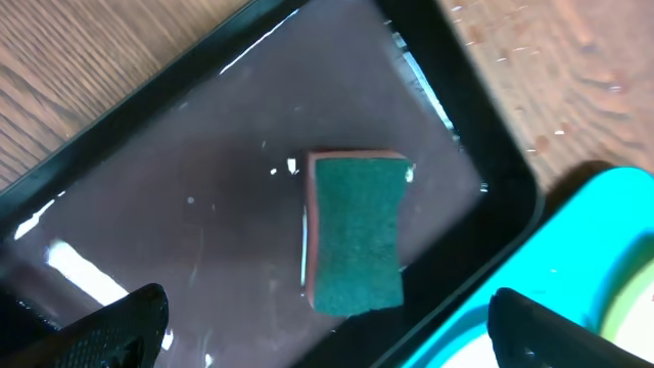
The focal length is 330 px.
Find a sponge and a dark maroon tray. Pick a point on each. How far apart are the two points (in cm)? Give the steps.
Sponge: pixel (356, 245), depth ≈ 18.6 cm
Dark maroon tray: pixel (204, 204), depth ≈ 19.0 cm
Gap across the image ≈ 8.9 cm
Depth gap = 19.0 - 18.6 = 0.4 cm
Total distance = sqrt(gap across the image^2 + depth gap^2) = sqrt(8.9^2 + 0.4^2) = 8.9 cm
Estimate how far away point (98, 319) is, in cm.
7.0
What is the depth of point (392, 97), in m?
0.20
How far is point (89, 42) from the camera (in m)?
0.17
